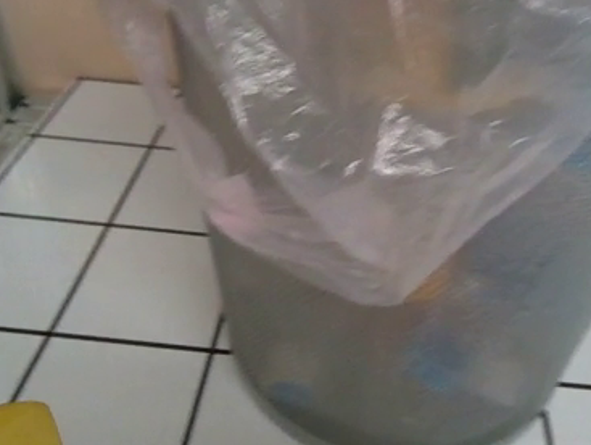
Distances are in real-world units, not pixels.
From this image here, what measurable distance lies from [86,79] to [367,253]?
526 millimetres

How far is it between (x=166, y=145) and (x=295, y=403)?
297 millimetres

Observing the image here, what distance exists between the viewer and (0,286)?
433 millimetres

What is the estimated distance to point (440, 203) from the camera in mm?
160

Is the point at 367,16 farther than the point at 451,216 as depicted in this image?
No

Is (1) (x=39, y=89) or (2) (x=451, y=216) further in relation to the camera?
(1) (x=39, y=89)

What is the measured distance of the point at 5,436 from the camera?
0.284 ft

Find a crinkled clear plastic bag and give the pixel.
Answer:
[337,136]

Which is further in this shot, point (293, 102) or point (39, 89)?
point (39, 89)

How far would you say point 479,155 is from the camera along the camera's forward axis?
0.497ft

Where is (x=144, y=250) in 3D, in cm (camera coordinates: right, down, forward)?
(-10.4, 1.9, 45.8)

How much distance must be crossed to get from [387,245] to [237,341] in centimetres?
19.9

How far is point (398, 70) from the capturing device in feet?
0.458

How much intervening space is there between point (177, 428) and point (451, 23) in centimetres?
28.9

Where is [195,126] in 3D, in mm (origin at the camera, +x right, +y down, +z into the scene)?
(-37, -36, 242)

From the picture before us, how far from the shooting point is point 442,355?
255mm

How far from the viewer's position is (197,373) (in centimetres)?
38.2

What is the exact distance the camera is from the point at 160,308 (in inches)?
16.48
